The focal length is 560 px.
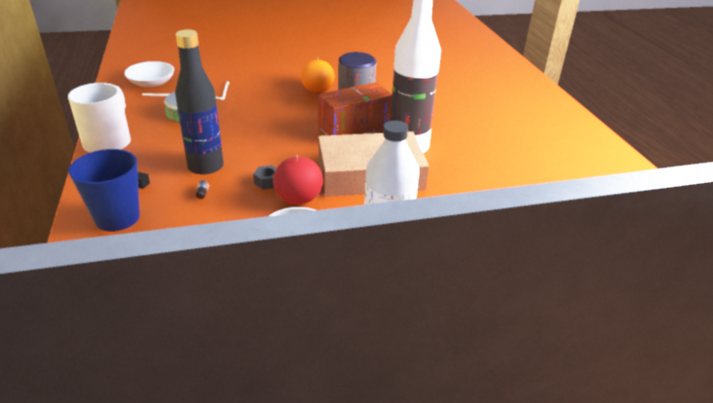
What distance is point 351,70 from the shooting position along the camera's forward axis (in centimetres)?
106.5

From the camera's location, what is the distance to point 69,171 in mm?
776

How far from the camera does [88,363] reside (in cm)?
33.6

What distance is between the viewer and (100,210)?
0.793 meters

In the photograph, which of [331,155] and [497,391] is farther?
[331,155]

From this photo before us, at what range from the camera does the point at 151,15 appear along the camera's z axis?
1556 millimetres

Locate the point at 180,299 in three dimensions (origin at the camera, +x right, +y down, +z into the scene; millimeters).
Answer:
(-99, 55, 323)

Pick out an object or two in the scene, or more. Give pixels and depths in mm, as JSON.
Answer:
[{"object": "bottle", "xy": [197, 109], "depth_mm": 874}, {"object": "bowl", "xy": [149, 73], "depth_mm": 1237}, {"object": "box", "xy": [355, 110], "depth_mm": 1012}, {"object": "mug", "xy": [100, 116], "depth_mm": 948}]

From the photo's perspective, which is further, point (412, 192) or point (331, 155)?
point (331, 155)

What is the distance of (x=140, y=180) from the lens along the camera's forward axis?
0.898 metres

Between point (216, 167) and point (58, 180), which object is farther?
point (58, 180)

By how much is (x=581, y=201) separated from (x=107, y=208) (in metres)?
0.654

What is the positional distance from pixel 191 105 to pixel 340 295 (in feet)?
1.991

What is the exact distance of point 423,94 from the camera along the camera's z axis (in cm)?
94.8

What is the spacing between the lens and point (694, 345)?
500 millimetres

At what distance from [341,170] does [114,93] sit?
439mm

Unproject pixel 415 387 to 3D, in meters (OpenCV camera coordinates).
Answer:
(0.045, 0.142, 0.433)

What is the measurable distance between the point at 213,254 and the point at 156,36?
1.281 meters
